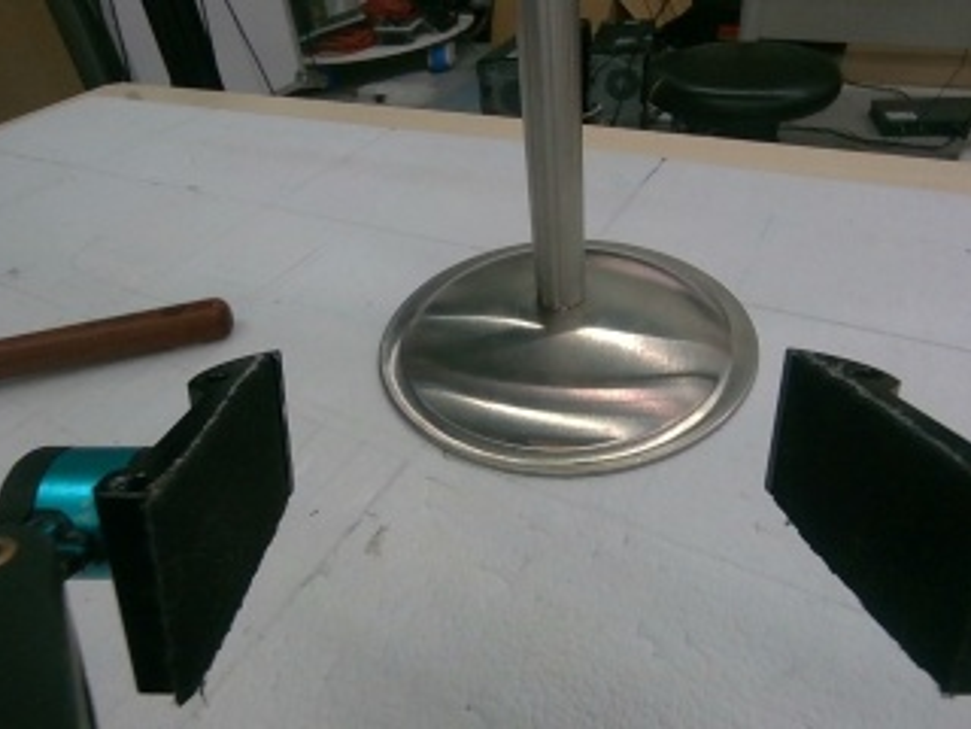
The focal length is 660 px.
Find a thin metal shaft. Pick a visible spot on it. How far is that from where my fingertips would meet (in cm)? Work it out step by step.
Where the fingertips would meet: pixel (511, 414), depth ≈ 11.2 cm
Thin metal shaft: pixel (547, 189), depth ≈ 22.6 cm
Forward = object depth - fingertip depth = 22.6 - 11.2 = 11.4 cm
Right of the fingertips ≈ 2.2 cm
Down from the fingertips ≈ -6.9 cm
Total distance = sqrt(forward^2 + right^2 + down^2) = sqrt(11.4^2 + 2.2^2 + (-6.9)^2) = 13.5 cm
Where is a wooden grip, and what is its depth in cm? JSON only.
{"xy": [104, 341], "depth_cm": 28.5}
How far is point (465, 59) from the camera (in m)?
2.506
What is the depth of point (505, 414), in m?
0.228
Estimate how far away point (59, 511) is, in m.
0.071
